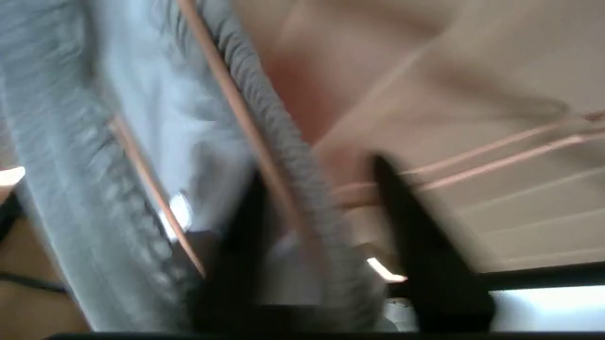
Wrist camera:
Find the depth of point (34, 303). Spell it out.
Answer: Seventy-nine centimetres
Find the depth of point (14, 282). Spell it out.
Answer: Seventy-eight centimetres
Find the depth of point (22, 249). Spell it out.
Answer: Eighty-one centimetres
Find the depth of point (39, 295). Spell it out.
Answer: Eighty centimetres
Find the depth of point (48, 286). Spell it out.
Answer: Eighty-one centimetres
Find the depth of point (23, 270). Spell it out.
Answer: Eighty centimetres
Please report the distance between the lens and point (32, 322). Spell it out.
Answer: Seventy-eight centimetres
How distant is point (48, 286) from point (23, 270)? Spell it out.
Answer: Eight centimetres
